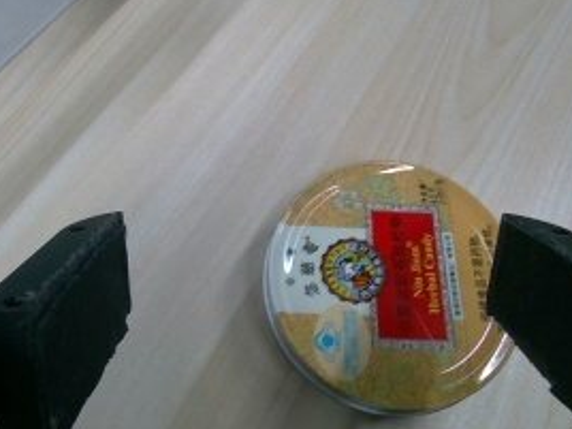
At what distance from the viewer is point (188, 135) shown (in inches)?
6.63

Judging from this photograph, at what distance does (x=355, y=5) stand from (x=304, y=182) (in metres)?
0.090

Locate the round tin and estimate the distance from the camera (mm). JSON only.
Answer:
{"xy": [387, 295], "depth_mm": 125}

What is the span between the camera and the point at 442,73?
0.188m

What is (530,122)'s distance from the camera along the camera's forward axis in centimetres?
18.1

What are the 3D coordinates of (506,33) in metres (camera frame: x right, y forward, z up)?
(0.094, 0.199, 0.077)

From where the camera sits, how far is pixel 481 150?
17.4 centimetres

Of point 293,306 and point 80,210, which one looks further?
point 80,210

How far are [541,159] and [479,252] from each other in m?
0.067

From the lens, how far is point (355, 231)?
13.1cm

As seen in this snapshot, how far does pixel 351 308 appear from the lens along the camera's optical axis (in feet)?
0.402

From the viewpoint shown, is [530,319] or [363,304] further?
[363,304]

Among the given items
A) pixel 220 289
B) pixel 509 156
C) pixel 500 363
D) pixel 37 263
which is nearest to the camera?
pixel 37 263

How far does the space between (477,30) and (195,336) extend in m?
0.168

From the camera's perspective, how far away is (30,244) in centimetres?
14.8

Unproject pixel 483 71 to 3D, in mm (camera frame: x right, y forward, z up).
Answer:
(80, 189, 58)

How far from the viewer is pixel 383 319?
122mm

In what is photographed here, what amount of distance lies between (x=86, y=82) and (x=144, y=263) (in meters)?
0.079
